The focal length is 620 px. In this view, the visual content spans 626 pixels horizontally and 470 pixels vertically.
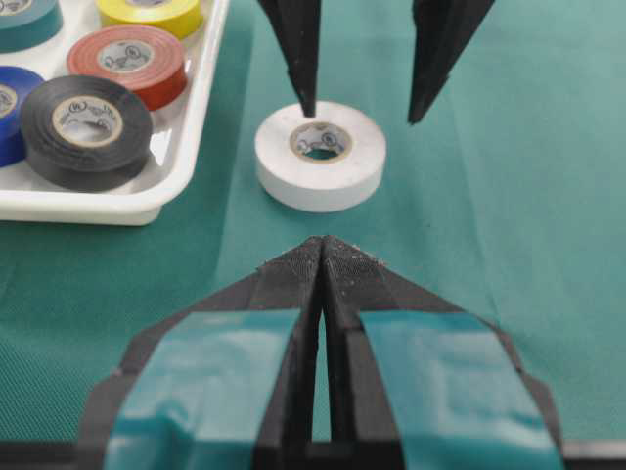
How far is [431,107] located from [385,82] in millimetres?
34

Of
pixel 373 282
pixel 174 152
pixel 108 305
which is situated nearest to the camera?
pixel 373 282

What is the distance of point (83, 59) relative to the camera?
1.161ft

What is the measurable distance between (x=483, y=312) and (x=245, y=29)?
25.1 cm

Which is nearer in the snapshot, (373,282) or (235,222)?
(373,282)

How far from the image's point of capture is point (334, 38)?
1.366 feet

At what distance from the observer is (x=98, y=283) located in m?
0.286

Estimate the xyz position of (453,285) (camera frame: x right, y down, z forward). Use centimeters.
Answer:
(7.1, 2.6, 29.2)

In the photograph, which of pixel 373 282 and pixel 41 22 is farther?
pixel 41 22

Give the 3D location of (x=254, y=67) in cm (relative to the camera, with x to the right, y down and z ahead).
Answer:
(-3.0, -10.3, 39.3)

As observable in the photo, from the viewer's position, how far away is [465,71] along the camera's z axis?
39.9 centimetres

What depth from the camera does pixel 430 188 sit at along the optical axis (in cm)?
33.2

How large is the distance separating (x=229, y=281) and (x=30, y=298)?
8.9 cm

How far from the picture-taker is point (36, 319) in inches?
10.75

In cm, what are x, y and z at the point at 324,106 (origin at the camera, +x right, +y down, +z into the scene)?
(1.3, -6.9, 34.7)

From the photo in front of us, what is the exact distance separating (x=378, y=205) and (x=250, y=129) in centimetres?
8.8

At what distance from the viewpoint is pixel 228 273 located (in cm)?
29.2

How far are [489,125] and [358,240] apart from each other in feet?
0.399

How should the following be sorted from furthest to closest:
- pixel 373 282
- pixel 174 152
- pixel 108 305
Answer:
pixel 174 152
pixel 108 305
pixel 373 282

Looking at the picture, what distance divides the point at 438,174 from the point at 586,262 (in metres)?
0.087

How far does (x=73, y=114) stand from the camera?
1.049 ft

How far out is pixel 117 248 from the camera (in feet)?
0.981

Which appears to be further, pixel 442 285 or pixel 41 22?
pixel 41 22
